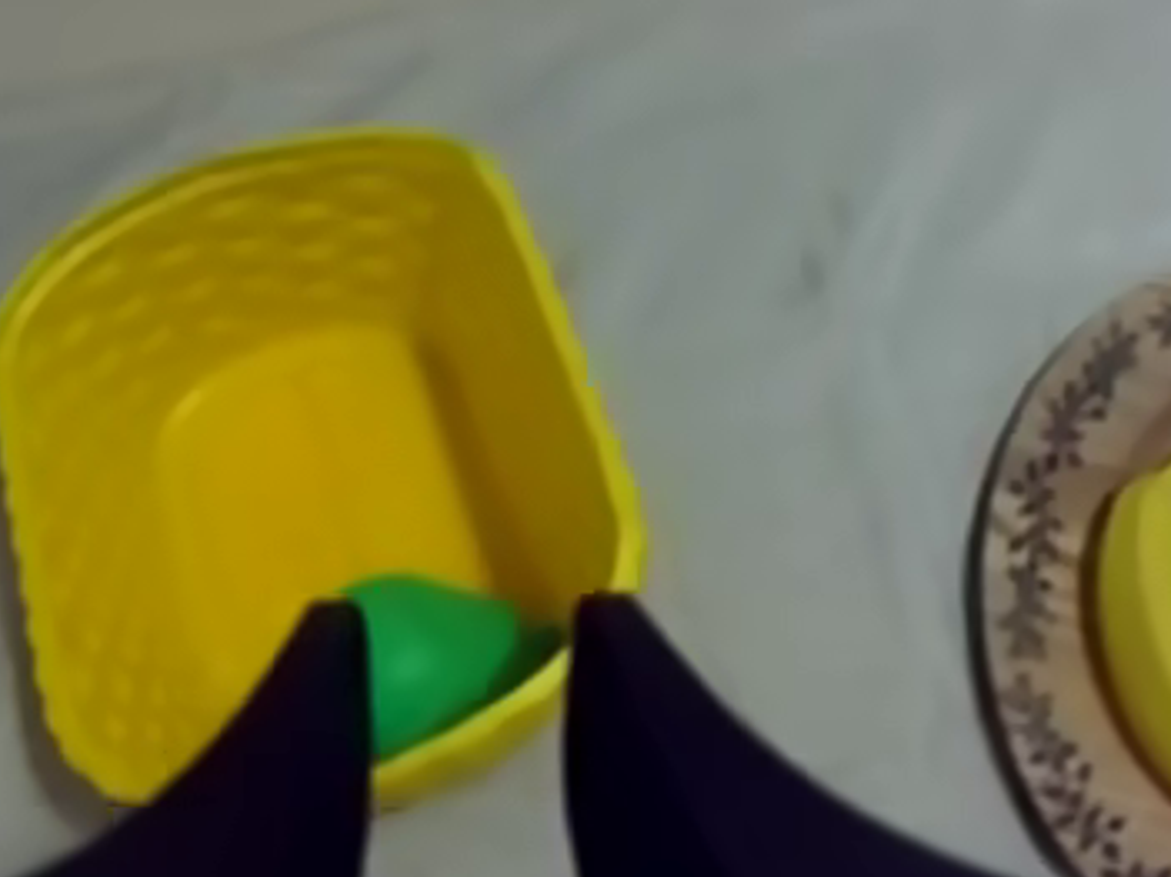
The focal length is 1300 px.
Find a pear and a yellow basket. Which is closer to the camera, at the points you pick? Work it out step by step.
Pear: pixel (448, 681), depth ≈ 40.9 cm
Yellow basket: pixel (88, 508), depth ≈ 47.3 cm
Compare the depths: 40.9 < 47.3
Answer: pear
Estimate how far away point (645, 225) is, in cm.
57.1
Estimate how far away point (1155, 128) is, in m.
0.559
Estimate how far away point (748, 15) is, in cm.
62.4
